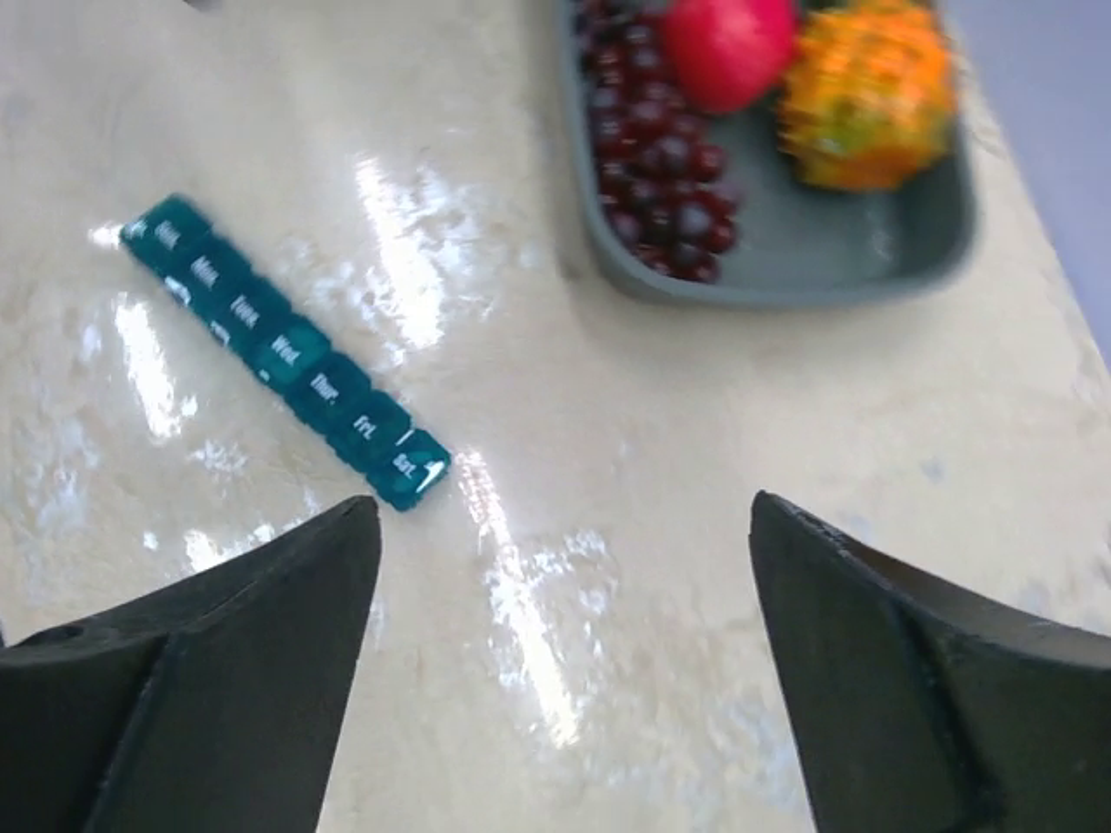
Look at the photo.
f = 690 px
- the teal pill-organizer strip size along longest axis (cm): 20.1
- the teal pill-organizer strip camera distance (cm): 34.7
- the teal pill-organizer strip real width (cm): 3.8
